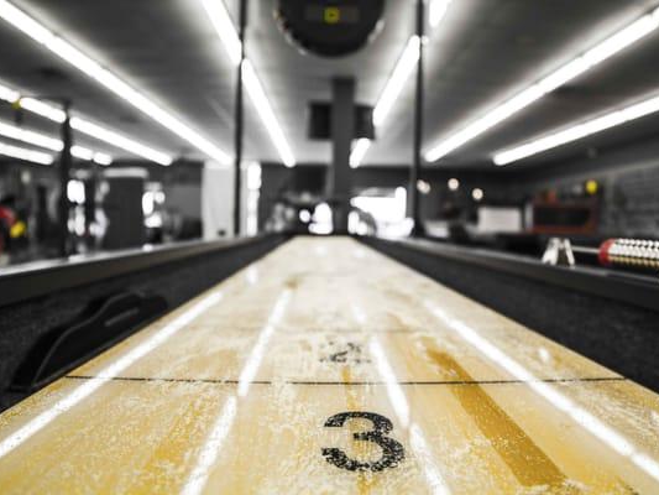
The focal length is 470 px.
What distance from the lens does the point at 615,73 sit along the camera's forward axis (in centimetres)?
727

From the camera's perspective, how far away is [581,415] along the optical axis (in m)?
0.82

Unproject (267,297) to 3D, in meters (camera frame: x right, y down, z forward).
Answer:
(-0.26, 0.22, 2.03)

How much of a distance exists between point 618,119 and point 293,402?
453 inches

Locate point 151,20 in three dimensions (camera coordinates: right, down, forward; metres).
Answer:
(-2.29, -2.92, 6.11)

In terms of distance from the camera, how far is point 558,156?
1496 centimetres

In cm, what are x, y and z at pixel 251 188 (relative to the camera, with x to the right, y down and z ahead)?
(-155, -117, 940)

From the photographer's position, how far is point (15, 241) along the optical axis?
7.01 m

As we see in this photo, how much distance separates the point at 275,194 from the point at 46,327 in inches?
308

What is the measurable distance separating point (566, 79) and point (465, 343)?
7955 mm

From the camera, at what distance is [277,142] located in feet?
48.9

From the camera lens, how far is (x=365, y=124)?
8.72 m

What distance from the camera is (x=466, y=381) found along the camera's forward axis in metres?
1.00

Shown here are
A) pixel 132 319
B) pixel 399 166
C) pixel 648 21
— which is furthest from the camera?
pixel 399 166

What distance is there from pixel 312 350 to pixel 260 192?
680 cm

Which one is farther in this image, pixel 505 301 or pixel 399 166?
pixel 399 166

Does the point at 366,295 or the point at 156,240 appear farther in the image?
the point at 156,240

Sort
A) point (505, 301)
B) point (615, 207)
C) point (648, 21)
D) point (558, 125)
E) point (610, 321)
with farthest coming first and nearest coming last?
point (615, 207) > point (558, 125) > point (648, 21) > point (505, 301) > point (610, 321)

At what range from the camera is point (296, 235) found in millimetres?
7314

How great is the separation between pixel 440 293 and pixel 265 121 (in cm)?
1044

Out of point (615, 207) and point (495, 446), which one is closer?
point (495, 446)

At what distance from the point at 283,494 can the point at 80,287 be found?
3.08 ft

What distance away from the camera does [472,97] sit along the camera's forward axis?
910 centimetres
